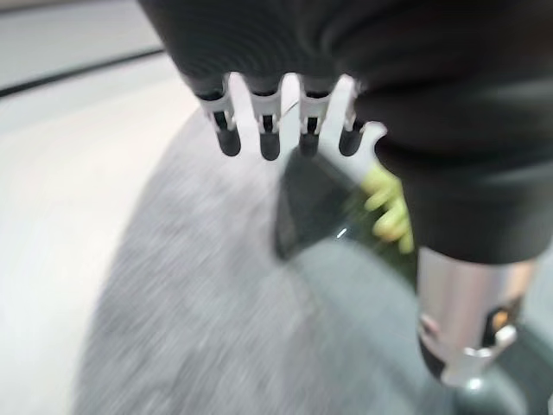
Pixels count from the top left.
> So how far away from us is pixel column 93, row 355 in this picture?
Roughly 52.2 cm
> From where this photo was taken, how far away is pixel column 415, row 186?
Roughly 6.9 cm
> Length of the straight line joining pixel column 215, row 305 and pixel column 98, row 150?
Roughly 57.4 cm
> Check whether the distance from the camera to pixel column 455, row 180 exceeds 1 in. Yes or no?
Yes
